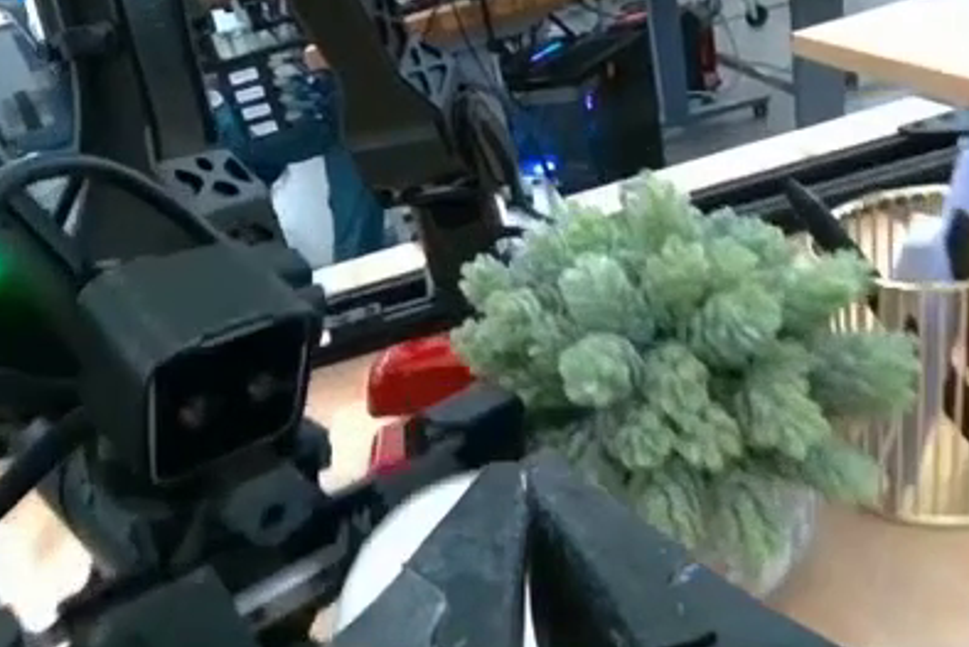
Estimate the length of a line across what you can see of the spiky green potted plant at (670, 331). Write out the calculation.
Actual size ≈ 12.9 cm
Edge pixels: (530, 235), (878, 475)
Size in the image = √((878 - 530)² + (475 - 235)²) = 423 px
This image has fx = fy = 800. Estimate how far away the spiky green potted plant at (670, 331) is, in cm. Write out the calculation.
Depth = focal length × actual size / size in the image = 800 × 12.9 / 423 = 24.4 cm
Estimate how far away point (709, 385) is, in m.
0.229
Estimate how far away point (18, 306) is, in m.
0.200
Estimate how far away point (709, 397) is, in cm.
22.3
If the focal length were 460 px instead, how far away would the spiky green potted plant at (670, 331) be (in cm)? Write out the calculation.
Depth = focal length × actual size / size in the image = 460 × 12.9 / 423 = 14.0 cm
